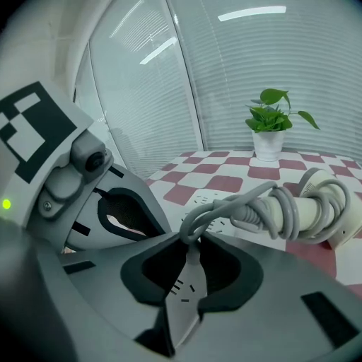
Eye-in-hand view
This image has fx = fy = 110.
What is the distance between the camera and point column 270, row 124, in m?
0.206 m

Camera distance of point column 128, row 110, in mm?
717 mm

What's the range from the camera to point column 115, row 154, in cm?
126.2 cm

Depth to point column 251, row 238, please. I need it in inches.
4.8 in

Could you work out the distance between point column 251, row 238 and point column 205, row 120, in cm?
52.3 cm

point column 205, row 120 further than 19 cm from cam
yes

